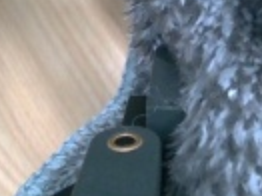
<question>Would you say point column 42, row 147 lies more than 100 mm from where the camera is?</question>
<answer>yes</answer>
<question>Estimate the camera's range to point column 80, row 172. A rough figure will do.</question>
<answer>68 mm</answer>
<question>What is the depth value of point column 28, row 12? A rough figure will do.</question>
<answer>205 mm</answer>
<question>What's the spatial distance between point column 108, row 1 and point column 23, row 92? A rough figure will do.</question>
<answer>57 mm</answer>
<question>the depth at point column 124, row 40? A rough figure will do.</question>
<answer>194 mm</answer>
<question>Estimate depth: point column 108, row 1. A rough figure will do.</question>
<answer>204 mm</answer>
